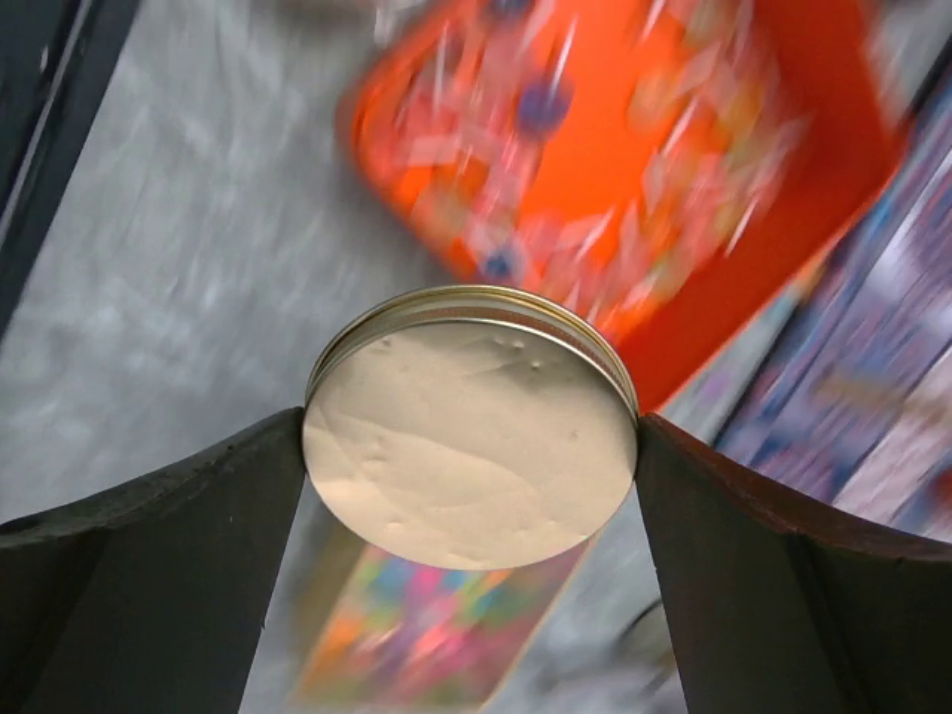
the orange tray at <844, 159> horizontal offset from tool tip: 18 centimeters to the right.
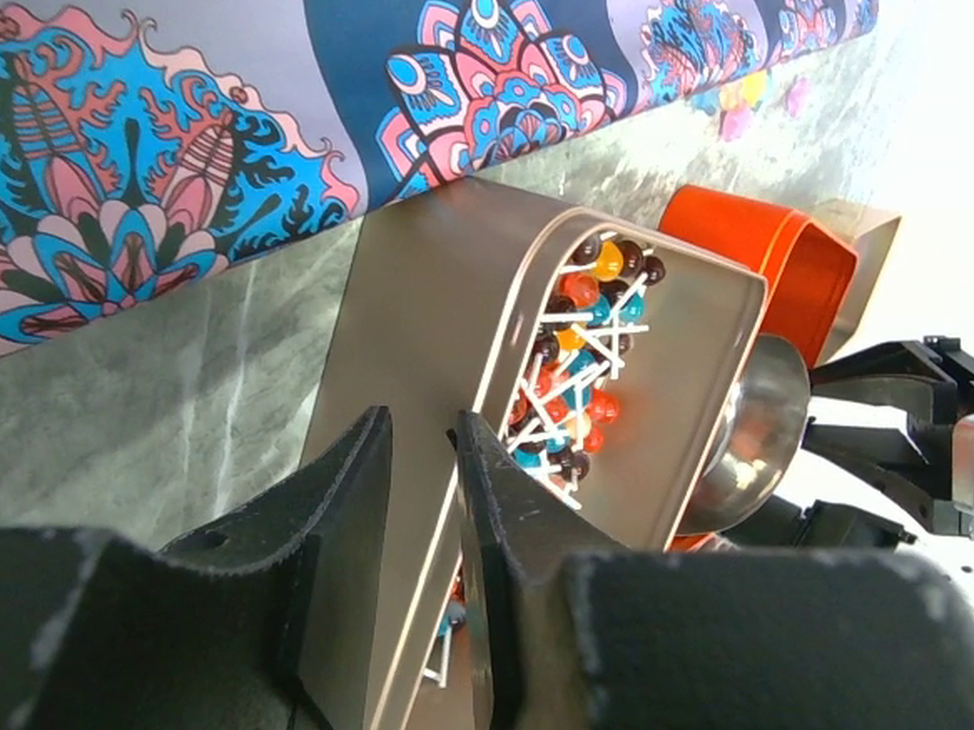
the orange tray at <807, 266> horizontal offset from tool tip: 24 centimeters to the right.
